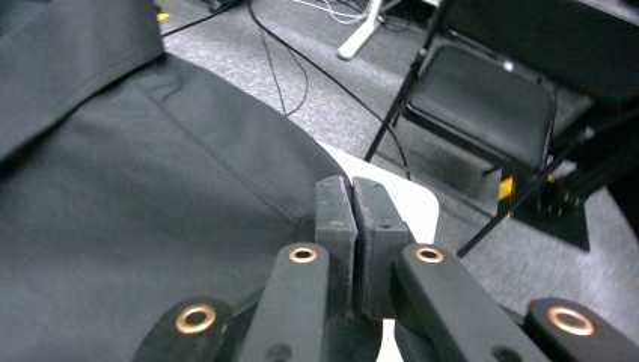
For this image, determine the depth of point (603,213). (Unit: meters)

1.356 m

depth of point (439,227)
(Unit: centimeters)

115.3 cm

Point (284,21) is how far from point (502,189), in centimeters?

134.9 cm

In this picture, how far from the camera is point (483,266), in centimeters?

108.3 cm

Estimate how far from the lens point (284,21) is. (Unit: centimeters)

174.2 cm

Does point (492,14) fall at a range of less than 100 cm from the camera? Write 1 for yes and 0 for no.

1

